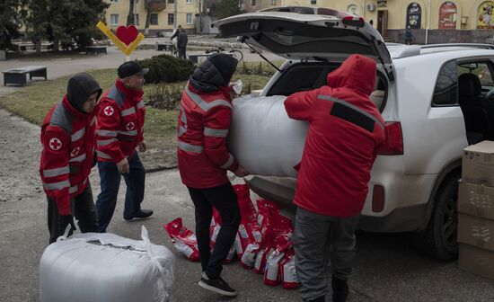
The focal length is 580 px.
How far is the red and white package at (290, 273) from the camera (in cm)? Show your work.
Endpoints: (288, 253), (290, 289)
Actual size: about 26.7 cm
Apparent size = sqrt((290 - 288)^2 + (289 - 253)^2) = 36 px
Depth = focal length * actual size / apparent size = 580 * 26.7 / 36 = 430.2 cm
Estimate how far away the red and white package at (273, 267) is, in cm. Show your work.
Endpoints: (276, 249), (270, 285)
Actual size: about 27.4 cm
Apparent size = sqrt((276 - 270)^2 + (285 - 249)^2) = 36 px
Depth = focal length * actual size / apparent size = 580 * 27.4 / 36 = 441.4 cm
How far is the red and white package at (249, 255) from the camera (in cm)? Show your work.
Endpoints: (253, 242), (246, 267)
Actual size: about 20.5 cm
Apparent size = sqrt((253 - 246)^2 + (267 - 242)^2) = 26 px
Depth = focal length * actual size / apparent size = 580 * 20.5 / 26 = 457.3 cm
